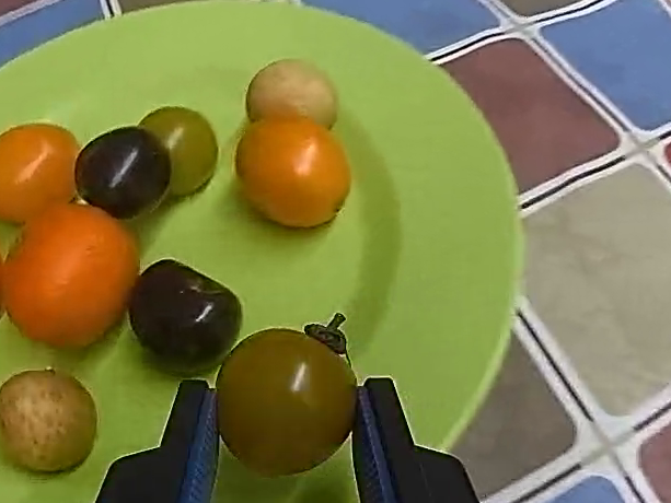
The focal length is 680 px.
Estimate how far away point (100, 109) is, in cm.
24.4
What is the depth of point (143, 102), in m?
0.244
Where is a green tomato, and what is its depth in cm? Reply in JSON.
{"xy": [287, 400], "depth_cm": 11.6}
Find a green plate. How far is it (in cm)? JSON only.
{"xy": [429, 165], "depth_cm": 19.5}
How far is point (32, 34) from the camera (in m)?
0.309
